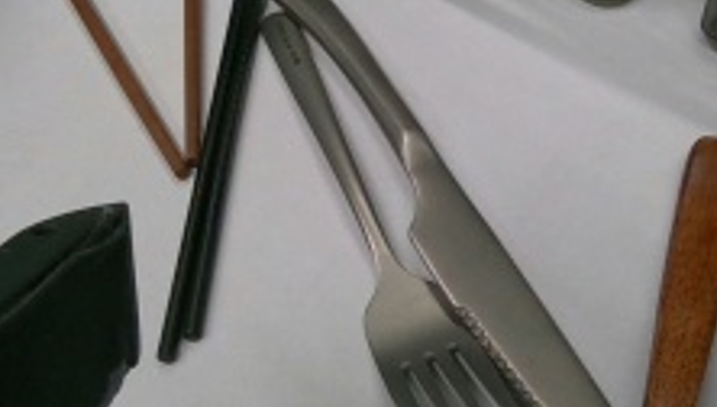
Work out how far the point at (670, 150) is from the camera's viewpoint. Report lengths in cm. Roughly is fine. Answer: 19 cm
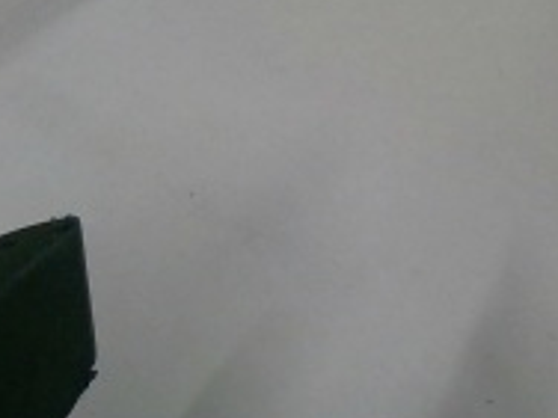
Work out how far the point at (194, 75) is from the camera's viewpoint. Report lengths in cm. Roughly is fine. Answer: 18 cm
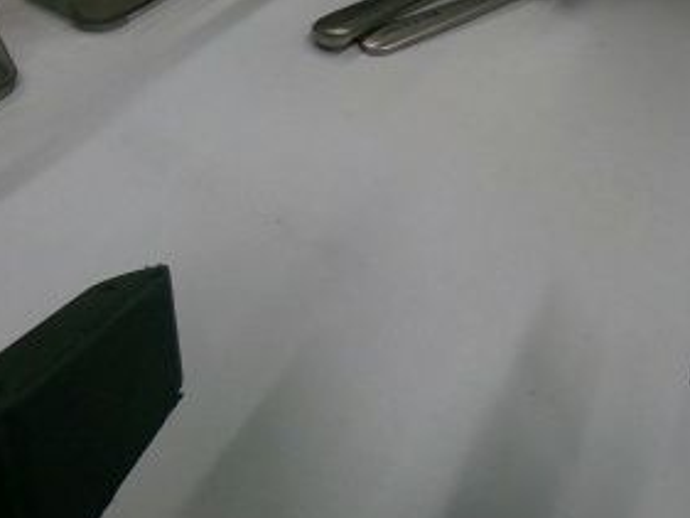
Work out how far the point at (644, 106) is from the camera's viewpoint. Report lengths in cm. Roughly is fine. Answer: 19 cm
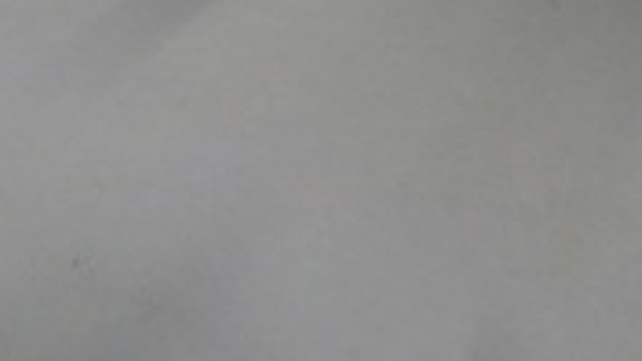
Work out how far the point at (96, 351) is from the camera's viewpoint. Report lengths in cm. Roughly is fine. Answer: 13 cm
